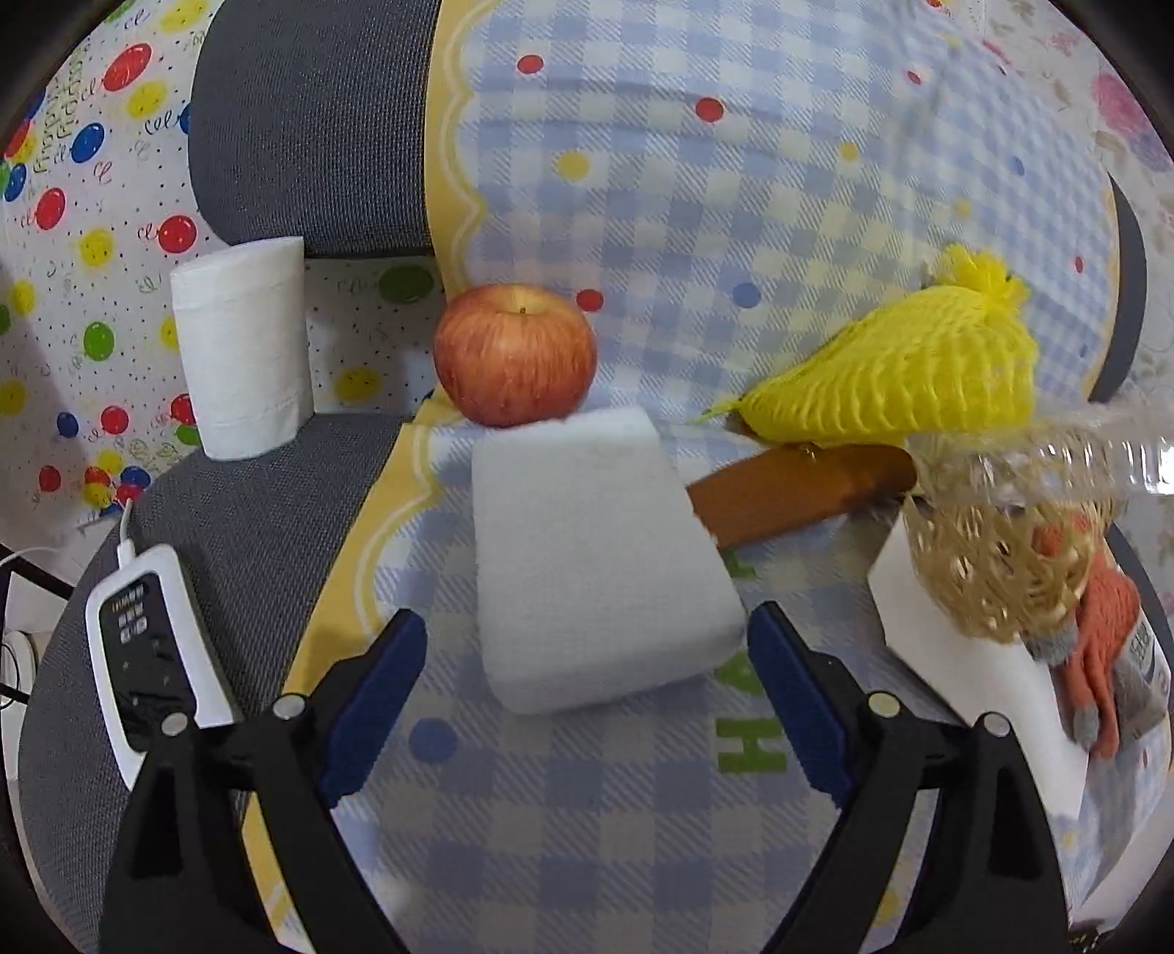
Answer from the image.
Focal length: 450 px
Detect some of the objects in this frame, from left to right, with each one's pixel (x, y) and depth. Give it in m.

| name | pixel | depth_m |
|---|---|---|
| white toilet paper roll | [241, 329] | 0.151 |
| red apple | [505, 355] | 0.191 |
| white cloth block | [599, 580] | 0.123 |
| brown wooden handle | [779, 489] | 0.175 |

